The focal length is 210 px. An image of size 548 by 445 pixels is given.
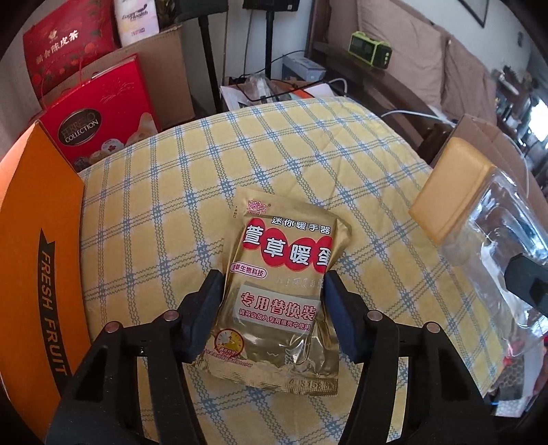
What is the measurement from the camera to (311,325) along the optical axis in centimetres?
10.6

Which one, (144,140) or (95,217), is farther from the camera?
(144,140)

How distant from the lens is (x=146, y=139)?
0.620 ft

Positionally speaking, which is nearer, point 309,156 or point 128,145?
point 309,156

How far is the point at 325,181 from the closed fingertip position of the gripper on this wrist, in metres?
0.089

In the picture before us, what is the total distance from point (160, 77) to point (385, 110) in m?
0.545

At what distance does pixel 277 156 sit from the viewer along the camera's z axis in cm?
18.2

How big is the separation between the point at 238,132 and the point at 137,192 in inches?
4.47

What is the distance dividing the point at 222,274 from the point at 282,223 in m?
0.050

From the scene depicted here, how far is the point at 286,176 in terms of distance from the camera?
0.170 meters

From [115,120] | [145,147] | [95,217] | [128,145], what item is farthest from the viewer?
[128,145]

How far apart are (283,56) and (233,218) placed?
2.953ft

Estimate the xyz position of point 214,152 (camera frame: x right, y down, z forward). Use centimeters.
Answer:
(-5.3, -6.1, 18.2)

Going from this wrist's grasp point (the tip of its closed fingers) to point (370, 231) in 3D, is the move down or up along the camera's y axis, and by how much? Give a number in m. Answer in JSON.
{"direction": "up", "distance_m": 0.026}

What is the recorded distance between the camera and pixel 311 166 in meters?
0.178

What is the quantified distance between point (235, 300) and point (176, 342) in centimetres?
5.1

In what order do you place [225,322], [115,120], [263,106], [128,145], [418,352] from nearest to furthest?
[418,352]
[225,322]
[263,106]
[115,120]
[128,145]

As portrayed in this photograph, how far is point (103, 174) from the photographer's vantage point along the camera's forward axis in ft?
0.546

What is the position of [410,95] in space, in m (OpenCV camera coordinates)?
(0.335, -0.303, 0.367)

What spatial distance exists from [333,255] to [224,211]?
0.081m

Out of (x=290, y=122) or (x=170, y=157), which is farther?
(x=290, y=122)

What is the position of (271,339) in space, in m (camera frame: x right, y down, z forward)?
(0.000, 0.065, 0.103)

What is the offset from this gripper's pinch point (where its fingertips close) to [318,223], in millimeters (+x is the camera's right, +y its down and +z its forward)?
(30, -33, 6)

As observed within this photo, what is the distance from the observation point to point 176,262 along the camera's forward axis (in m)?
0.129

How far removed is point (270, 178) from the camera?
16.9 centimetres

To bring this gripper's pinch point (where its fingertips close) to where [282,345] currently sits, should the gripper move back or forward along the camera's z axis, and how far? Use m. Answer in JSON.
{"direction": "back", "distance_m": 0.029}

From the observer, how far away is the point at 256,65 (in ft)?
2.323
